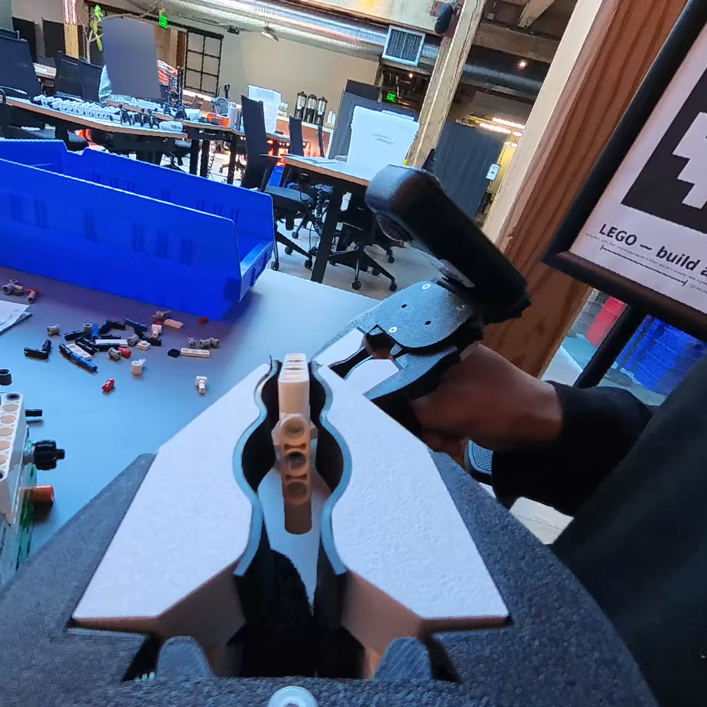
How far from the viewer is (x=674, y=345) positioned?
9.801 feet

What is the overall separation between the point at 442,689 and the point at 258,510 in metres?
0.042

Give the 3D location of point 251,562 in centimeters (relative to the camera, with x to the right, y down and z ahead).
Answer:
(-1.7, 3.5, 6.6)

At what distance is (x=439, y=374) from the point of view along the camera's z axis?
258mm

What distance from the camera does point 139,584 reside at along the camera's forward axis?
2.34 inches

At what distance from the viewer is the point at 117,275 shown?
0.423 metres

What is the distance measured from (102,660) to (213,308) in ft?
1.358

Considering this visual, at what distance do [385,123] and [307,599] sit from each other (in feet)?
13.573

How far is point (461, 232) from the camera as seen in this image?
251 millimetres

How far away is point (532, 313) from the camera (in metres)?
0.799

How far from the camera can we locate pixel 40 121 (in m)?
2.761

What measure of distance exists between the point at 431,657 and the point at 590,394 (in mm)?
302

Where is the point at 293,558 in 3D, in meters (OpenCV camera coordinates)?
(-0.032, 0.107, 0.208)

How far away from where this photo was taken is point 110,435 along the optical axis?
0.814 ft

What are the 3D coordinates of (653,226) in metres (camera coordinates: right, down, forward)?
(0.330, -0.132, 0.562)

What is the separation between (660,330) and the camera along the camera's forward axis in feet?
10.308

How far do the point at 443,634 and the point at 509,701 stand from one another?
11 mm

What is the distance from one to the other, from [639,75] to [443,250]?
2.007 ft
